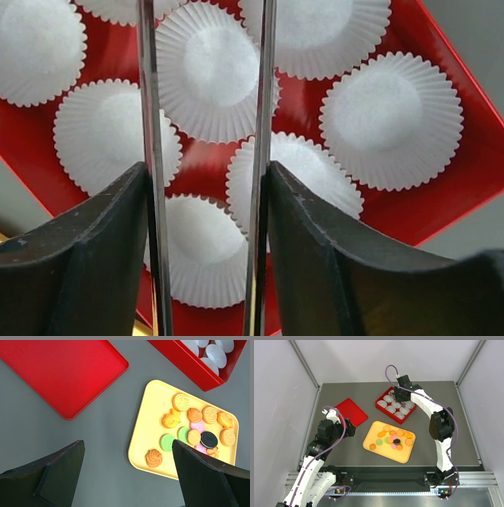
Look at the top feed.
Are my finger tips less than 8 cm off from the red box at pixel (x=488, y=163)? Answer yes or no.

No.

